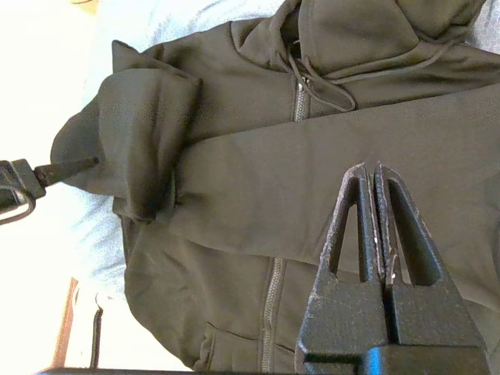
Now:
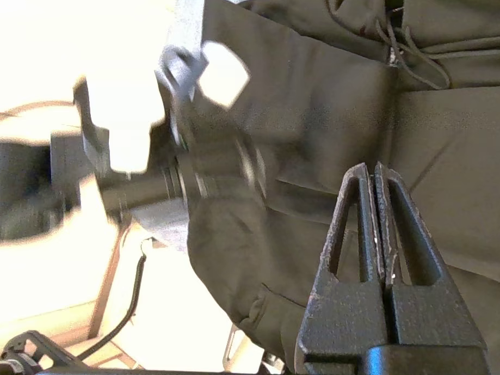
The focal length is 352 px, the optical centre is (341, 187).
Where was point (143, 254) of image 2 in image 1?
[99, 308]
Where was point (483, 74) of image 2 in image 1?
[383, 93]
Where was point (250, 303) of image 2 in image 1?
[198, 344]
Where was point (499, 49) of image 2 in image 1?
[391, 69]
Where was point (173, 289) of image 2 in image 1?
[137, 338]
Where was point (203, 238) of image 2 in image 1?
[141, 285]
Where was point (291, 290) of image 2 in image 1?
[235, 325]
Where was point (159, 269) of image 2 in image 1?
[119, 320]
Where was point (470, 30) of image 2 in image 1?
[362, 55]
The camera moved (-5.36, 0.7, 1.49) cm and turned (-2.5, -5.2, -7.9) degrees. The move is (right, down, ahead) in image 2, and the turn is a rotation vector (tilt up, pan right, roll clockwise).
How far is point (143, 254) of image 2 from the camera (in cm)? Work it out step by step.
Match in image 1: (99, 308)
Lens distortion: small
Corrected for the turn = (99, 308) rotated by (2.5, 5.2, 7.9) degrees = (134, 255)
Shift in x = 134 − 143 = -9 px, too small to triangulate
Depth ≈ 164.4 cm
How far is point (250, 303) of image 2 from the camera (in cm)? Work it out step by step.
Match in image 1: (198, 344)
Lens distortion: small
Corrected for the turn = (198, 344) rotated by (2.5, 5.2, 7.9) degrees = (218, 303)
Shift in x = 218 − 250 = -32 px
Pixels from centre = 218 − 341 = -123 px
Depth = (focal length × move right − pixels from centre × move ahead) ÷ shift = (352 × (-5.36) − (-123) × 1.49) ÷ (-32) = (-1886.72 − (-183.27)) ÷ (-32) = -1703.45 ÷ (-32) = 53.2 cm
